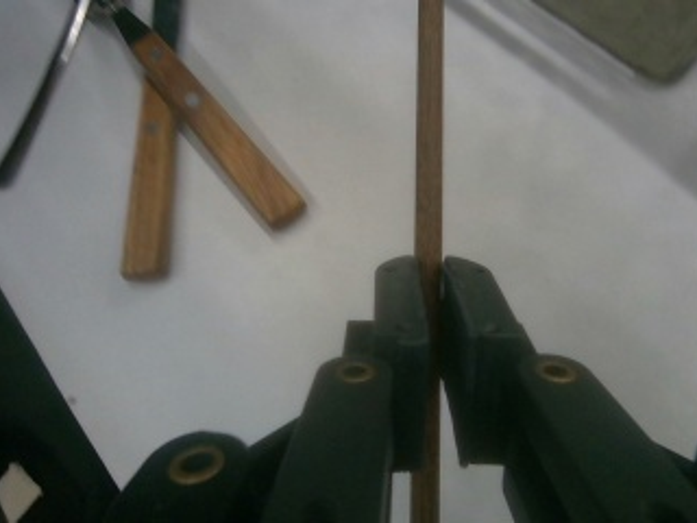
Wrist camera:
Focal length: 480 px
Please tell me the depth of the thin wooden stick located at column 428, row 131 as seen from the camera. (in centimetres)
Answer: Estimated at 8.8 centimetres.
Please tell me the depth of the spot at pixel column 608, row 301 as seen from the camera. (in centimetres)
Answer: Estimated at 15.5 centimetres.
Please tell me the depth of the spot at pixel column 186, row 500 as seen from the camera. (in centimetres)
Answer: Estimated at 5.0 centimetres.
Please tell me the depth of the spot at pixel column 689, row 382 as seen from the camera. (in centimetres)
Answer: Estimated at 14.3 centimetres.
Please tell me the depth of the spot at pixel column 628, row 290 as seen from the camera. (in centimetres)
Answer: Estimated at 15.5 centimetres.
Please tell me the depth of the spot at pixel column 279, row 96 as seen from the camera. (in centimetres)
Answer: Estimated at 20.3 centimetres.
